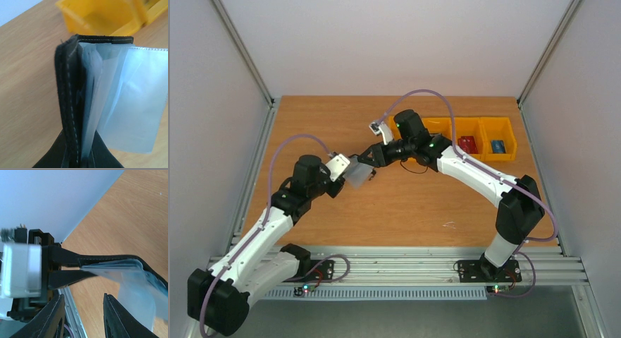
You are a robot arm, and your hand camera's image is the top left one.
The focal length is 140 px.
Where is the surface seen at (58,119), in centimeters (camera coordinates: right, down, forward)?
(-5.2, 7.3, 27.7)

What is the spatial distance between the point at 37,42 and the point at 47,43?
34 mm

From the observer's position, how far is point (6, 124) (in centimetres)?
29.0

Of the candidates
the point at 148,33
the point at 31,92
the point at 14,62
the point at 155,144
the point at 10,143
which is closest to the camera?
the point at 155,144

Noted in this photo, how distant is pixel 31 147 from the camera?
0.26m

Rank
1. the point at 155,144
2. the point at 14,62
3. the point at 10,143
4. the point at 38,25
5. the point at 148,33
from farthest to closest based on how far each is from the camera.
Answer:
the point at 38,25, the point at 14,62, the point at 148,33, the point at 10,143, the point at 155,144

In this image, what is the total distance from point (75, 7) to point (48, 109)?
281 mm

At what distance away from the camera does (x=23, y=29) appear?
1.433ft

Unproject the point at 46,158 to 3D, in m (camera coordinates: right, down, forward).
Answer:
(-0.015, 0.030, 0.054)

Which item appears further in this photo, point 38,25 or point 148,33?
point 38,25

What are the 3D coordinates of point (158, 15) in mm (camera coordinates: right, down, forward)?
(178, -165, 331)

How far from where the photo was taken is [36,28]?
428 mm

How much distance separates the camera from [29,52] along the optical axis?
381 millimetres

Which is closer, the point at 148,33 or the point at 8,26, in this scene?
the point at 148,33

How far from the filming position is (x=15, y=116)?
295 mm

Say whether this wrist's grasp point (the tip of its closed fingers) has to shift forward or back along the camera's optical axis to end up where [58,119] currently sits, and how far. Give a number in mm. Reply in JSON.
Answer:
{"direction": "forward", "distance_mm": 182}

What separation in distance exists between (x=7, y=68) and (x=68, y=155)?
37.4 centimetres

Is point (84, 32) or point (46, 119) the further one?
point (84, 32)

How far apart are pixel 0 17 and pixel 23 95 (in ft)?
1.06

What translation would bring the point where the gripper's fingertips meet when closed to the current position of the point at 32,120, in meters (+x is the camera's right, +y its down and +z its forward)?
(-0.106, 0.045, 0.189)

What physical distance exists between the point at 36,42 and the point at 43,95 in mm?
178

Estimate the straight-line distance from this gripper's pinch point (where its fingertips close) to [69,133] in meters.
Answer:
0.04

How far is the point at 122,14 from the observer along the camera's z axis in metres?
0.33

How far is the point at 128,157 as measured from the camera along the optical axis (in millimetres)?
230

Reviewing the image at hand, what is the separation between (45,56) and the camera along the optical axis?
1.199 feet

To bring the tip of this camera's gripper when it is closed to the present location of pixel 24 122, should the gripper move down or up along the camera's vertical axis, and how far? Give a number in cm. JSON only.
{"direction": "down", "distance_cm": 4.8}

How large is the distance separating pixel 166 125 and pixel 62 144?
24.1cm
